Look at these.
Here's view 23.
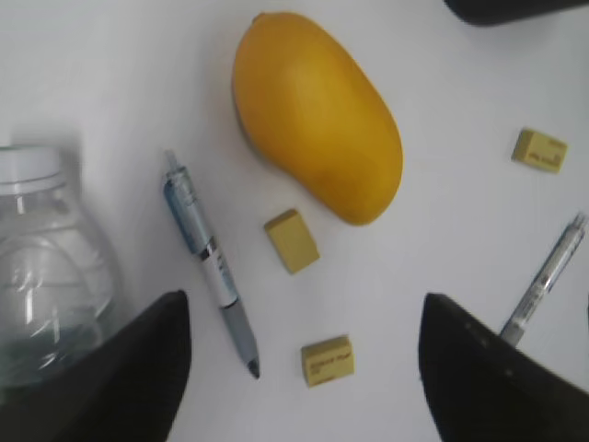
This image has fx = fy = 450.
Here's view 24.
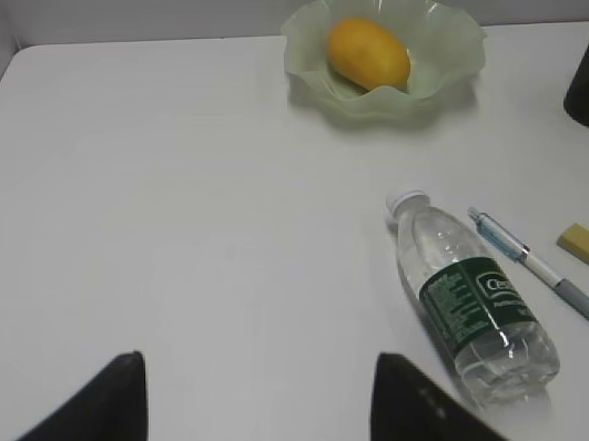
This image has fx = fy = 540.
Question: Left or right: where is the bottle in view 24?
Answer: Right

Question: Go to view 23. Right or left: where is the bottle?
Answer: Left

